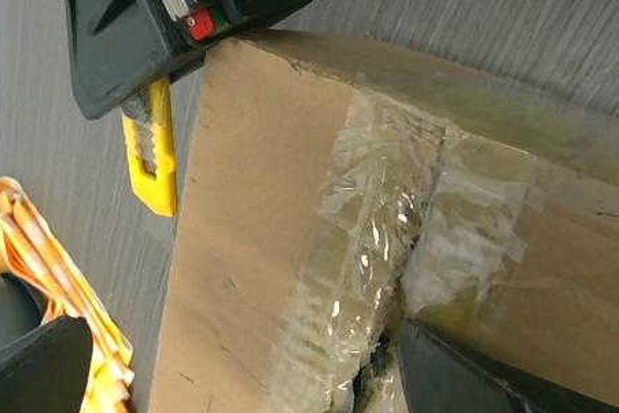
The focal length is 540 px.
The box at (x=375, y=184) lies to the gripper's right.
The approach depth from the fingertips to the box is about 2.0cm.
